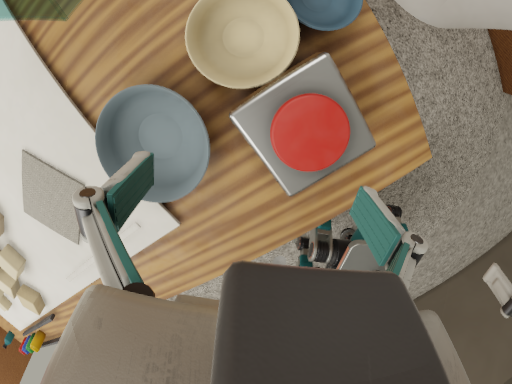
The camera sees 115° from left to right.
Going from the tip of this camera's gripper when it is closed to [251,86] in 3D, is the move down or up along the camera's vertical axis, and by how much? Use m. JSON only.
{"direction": "up", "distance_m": 0.125}

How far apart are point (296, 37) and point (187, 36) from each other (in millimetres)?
133

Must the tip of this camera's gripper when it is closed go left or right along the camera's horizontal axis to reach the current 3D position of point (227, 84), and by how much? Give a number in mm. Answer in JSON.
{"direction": "left", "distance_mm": 37}

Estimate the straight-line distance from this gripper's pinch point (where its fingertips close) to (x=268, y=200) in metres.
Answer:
0.275

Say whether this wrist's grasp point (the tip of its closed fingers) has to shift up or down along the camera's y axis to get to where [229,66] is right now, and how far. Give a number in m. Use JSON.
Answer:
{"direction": "up", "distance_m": 0.167}

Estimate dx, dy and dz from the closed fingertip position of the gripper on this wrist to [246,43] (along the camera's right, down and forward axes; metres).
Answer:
(-0.014, -0.200, 0.138)

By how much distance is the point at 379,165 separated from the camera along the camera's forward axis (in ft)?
1.351

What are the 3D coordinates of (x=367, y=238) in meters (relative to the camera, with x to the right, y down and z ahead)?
(0.072, 0.030, 0.152)

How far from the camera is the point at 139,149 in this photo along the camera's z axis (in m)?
0.384

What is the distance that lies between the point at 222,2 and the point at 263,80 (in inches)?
4.90

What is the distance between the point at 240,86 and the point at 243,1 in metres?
0.124

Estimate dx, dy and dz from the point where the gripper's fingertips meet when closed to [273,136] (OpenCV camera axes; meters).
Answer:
(0.019, -0.060, 0.123)

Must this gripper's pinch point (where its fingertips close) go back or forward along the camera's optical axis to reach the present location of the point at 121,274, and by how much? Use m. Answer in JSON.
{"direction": "back", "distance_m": 0.100}

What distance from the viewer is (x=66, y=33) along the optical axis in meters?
0.283

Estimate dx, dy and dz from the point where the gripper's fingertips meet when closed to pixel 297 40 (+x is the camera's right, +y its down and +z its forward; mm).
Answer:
(49, -177, 95)

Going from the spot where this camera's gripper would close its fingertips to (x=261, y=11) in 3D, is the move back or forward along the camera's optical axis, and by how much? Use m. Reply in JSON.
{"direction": "forward", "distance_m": 0.109}

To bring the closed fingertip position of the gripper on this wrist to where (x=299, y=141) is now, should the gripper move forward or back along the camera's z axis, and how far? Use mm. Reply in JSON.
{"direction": "forward", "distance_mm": 126}

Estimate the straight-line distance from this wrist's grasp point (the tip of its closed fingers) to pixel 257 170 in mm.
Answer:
246

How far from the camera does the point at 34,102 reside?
32.3 cm

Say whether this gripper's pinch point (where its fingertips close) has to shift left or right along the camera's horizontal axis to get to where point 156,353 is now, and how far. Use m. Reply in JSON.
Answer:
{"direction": "left", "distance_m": 0.020}
